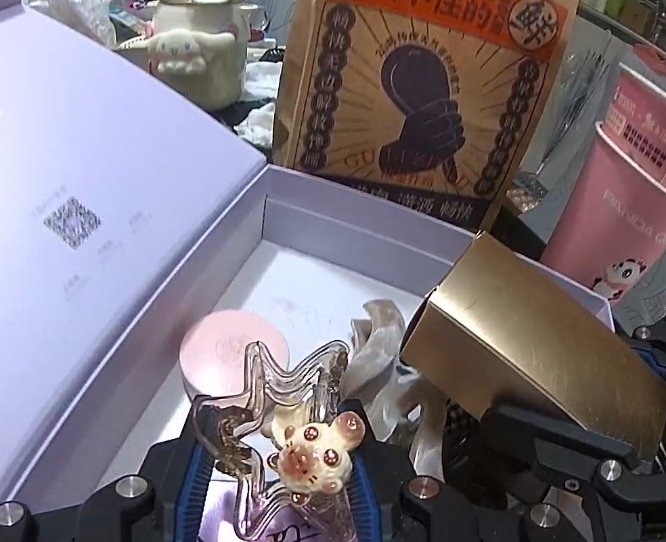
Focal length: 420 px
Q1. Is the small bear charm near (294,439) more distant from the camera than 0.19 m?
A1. No.

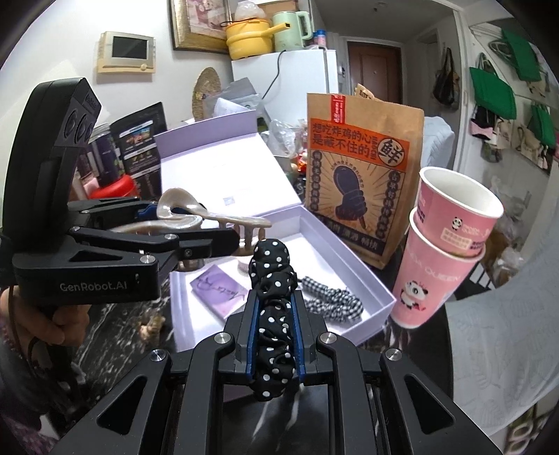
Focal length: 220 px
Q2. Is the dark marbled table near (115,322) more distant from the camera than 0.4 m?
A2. No.

